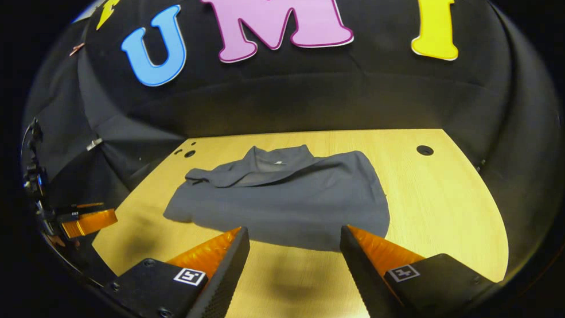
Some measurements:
From the camera's viewpoint, the farther of the point at 281,121 and the table at pixel 437,200 is the point at 281,121.
From the camera's viewpoint, the farther of the point at 202,278 and the point at 369,215 is the point at 369,215.
From the camera's viewpoint, the farther of the point at 139,99 and the point at 389,88 is the point at 139,99.
The estimated depth of the point at 168,38 from the camera is 35.1cm.
The camera is separated from the point at 220,39 by 36.7cm.
Measured point to point, the point at 369,215 and the table at pixel 437,200 are 17.4cm apart.
